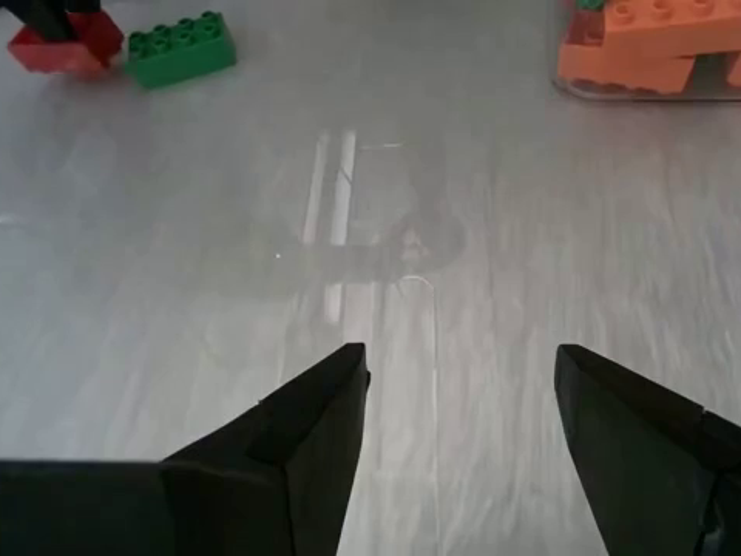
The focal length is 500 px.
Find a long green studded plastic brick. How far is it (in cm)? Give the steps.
Location: (182, 51)
Opposite edges: (127, 65), (228, 36)
Apparent size = sqrt((228 - 127)**2 + (65 - 36)**2) = 105 px
Actual size ~ 6.7 cm
Distance = focal length * actual size / apparent size = 500 * 6.7 / 105 = 31.9 cm
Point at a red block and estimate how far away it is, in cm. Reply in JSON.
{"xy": [79, 56], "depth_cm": 31.9}
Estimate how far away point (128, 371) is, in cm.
22.7
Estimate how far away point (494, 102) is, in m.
0.285
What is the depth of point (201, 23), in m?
0.323
